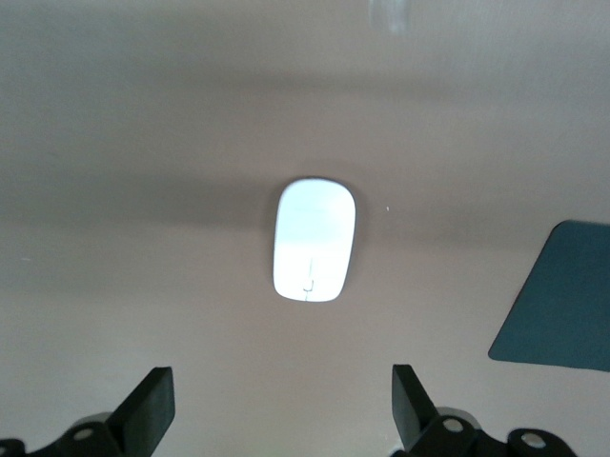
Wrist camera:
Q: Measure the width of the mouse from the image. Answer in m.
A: roughly 0.059 m
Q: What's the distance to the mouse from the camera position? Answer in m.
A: roughly 0.280 m
